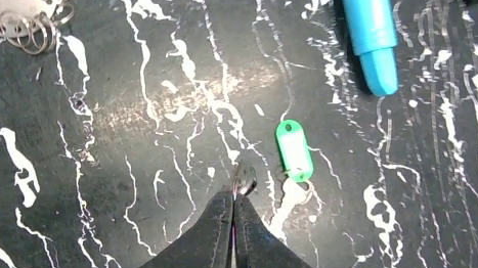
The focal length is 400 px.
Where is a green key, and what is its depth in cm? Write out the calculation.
Pixel: (297, 159)
Opposite edges: (286, 120), (302, 181)
Apparent span = sqrt((302 - 286)**2 + (181 - 120)**2) = 63 px
Physical span ~ 4.9 cm
Distance = focal length * physical span / apparent span = 400 * 4.9 / 63 = 31.1 cm
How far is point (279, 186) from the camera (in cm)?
31.0
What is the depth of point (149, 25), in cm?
28.2
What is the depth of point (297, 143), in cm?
31.0
